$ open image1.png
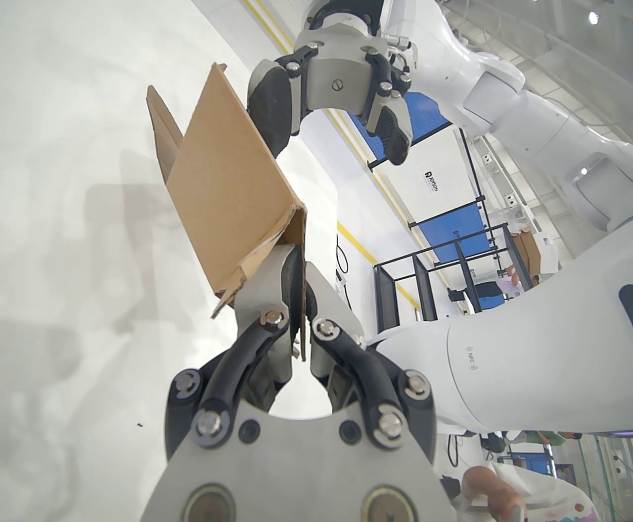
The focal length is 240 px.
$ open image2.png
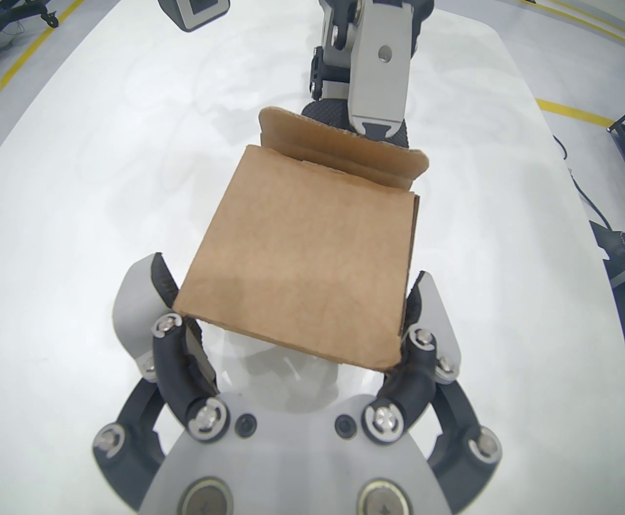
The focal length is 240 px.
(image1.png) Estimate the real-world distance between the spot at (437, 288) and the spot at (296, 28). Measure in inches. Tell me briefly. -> Just about 158.8 inches.
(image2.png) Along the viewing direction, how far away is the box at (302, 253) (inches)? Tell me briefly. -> 3.6 inches from the camera.
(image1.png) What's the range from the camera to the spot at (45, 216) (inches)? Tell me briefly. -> Approximately 6.8 inches.
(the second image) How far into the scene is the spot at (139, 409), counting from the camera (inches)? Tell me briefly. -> 2.8 inches or so.
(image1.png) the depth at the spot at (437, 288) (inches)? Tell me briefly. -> Close to 157.0 inches.
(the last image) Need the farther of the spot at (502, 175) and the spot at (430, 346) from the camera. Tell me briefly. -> The spot at (502, 175) sits farther back.
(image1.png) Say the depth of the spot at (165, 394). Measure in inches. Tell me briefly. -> I'd say 8.1 inches.
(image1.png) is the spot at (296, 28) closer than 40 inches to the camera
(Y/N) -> N
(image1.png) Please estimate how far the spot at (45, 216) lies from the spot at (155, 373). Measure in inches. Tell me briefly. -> Close to 6.2 inches.
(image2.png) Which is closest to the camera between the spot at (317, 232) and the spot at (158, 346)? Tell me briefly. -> The spot at (158, 346) is closer to the camera.
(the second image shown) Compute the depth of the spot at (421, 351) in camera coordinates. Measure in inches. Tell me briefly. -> It's 3.1 inches away.
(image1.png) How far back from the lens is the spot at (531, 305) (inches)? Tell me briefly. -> The camera is 14.3 inches from the spot at (531, 305).
